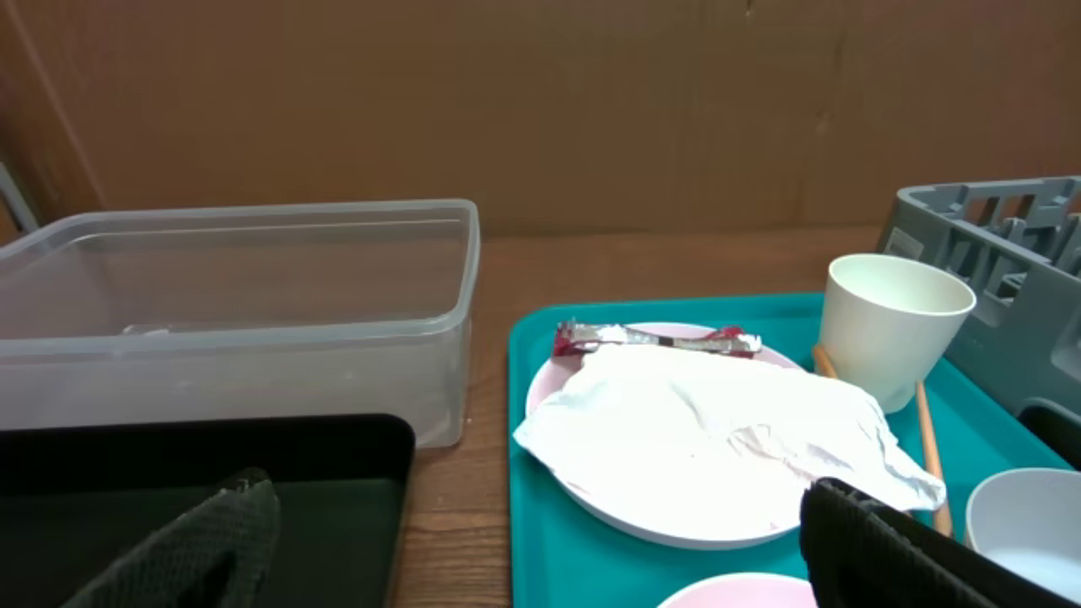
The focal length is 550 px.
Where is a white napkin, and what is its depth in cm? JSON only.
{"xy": [693, 436], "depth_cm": 29.6}
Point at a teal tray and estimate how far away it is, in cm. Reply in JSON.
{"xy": [583, 564], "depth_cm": 26.5}
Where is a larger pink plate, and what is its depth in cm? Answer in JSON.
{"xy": [605, 514], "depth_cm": 26.2}
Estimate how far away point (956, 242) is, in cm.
37.2
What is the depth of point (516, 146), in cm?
56.9
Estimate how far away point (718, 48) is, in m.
0.524
